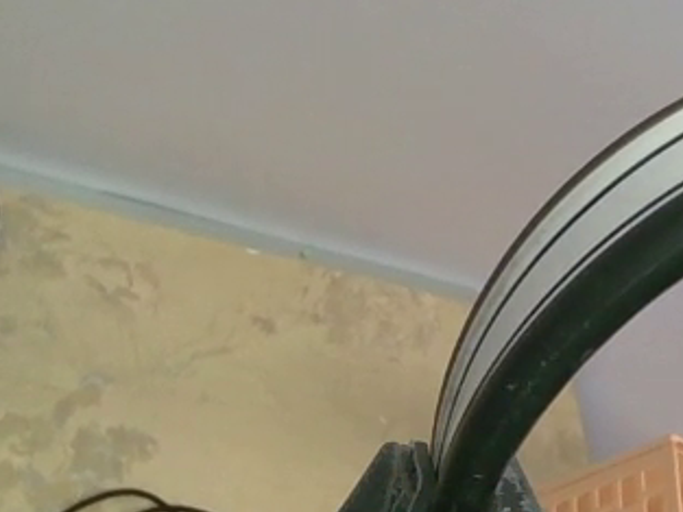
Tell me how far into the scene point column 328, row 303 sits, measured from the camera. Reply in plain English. Along the camera's viewing axis, point column 328, row 303 is 859 mm out.
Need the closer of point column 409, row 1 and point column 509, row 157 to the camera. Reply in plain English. Of point column 409, row 1 and point column 509, row 157, the camera is closer to point column 409, row 1.
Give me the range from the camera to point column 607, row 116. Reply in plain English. As far as I can tell, point column 607, row 116 is 760 mm from the camera.
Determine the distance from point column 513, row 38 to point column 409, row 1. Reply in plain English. Point column 513, row 38 and point column 409, row 1 sit about 88 mm from each other.
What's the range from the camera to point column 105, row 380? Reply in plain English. The camera is separated from point column 105, row 380 by 693 mm.
